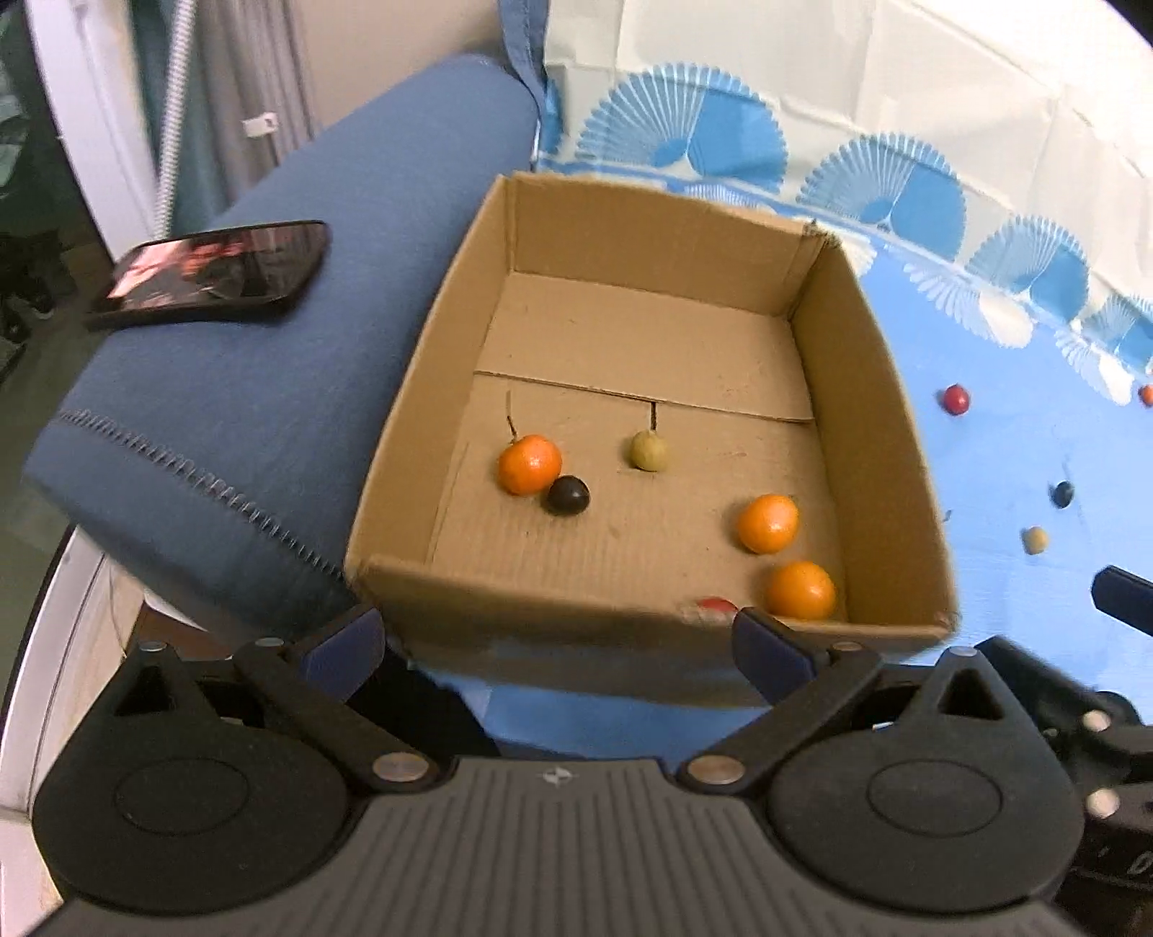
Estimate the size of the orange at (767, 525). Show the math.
Real span ~ 3.5 cm
Edges: (767, 494), (767, 553)
Apparent span = 553 - 494 = 59 px
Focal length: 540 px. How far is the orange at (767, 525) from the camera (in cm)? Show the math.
Depth = focal length * real span / apparent span = 540 * 3.5 / 59 = 32.0 cm
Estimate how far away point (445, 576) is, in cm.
19.7
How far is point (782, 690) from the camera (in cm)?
10.4
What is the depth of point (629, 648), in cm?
22.7
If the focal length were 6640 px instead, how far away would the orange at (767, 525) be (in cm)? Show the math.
Depth = focal length * real span / apparent span = 6640 * 3.5 / 59 = 393.9 cm
